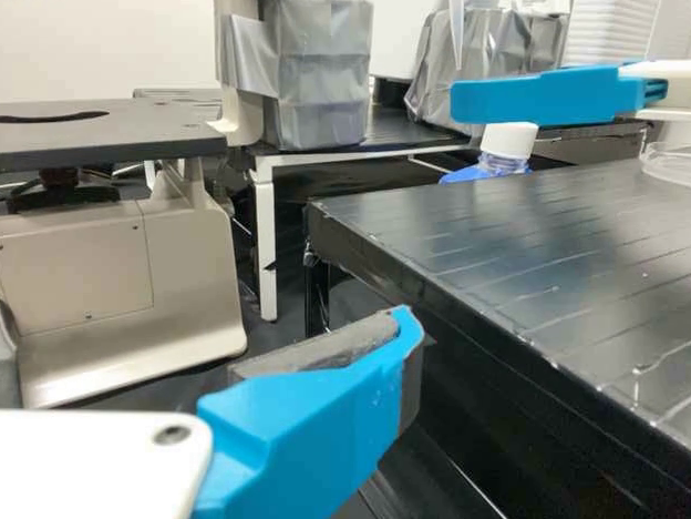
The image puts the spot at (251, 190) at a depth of 40 centimeters.
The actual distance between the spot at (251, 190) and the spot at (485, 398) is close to 28 centimeters.
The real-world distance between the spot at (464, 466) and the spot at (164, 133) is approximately 26 centimeters.
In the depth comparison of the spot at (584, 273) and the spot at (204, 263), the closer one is the spot at (584, 273).
